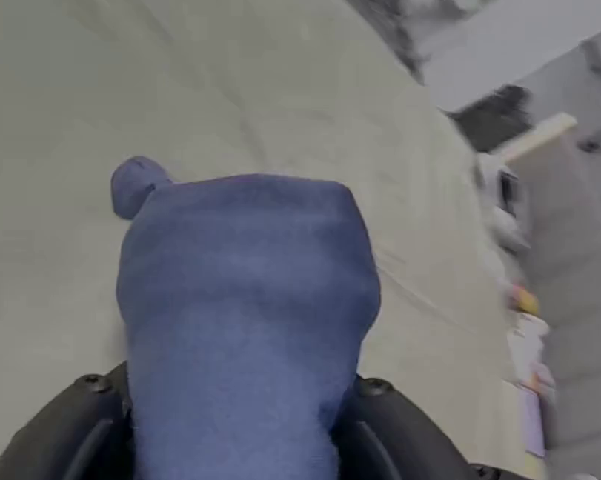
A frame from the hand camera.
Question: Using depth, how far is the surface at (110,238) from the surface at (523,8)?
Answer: 386.8 centimeters

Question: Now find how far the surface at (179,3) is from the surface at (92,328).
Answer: 35.9 centimeters

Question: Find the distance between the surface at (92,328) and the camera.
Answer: 22.2 centimeters

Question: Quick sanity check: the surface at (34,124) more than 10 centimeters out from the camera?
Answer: yes

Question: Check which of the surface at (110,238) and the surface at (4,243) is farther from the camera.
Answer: the surface at (110,238)

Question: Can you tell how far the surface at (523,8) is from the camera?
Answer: 292.1 centimeters

